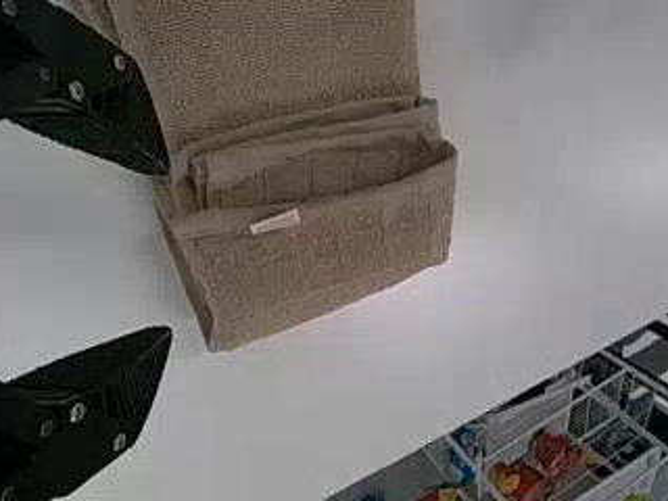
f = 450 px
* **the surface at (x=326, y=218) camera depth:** 0.261 metres
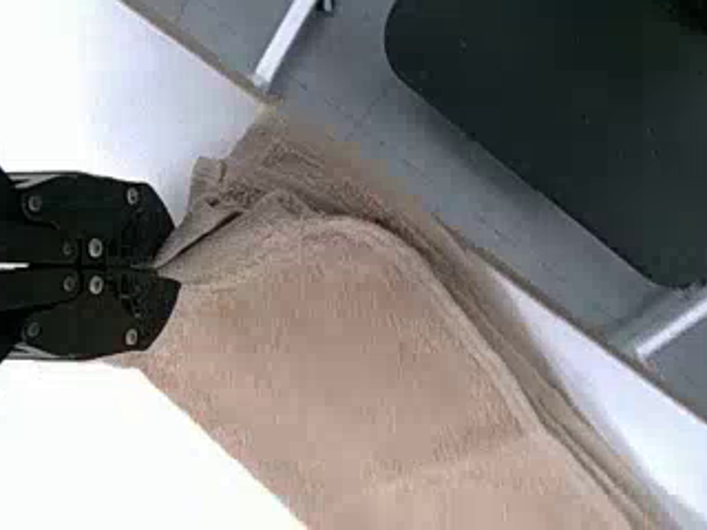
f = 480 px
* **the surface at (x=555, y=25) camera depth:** 0.583 metres
